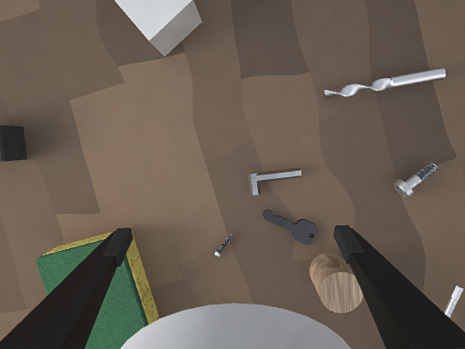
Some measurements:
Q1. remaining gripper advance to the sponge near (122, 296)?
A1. 1.8 in.

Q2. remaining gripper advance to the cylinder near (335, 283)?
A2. 1.4 in.

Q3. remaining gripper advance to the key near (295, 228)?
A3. 3.1 in.

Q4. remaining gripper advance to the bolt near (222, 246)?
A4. 3.0 in.

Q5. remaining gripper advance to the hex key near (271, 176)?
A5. 3.6 in.

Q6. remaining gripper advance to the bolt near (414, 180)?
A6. 3.2 in.

